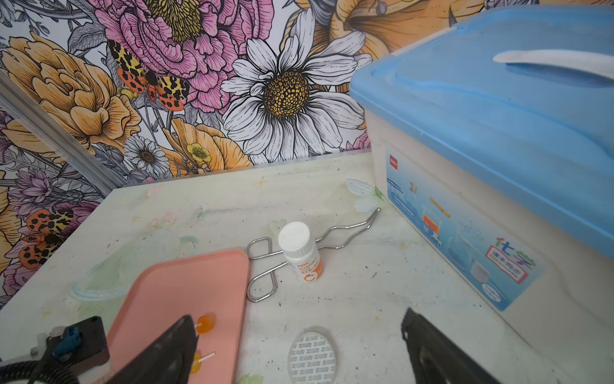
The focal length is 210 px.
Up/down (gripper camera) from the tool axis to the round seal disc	down
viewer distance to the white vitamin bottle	26 centimeters
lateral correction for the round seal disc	right
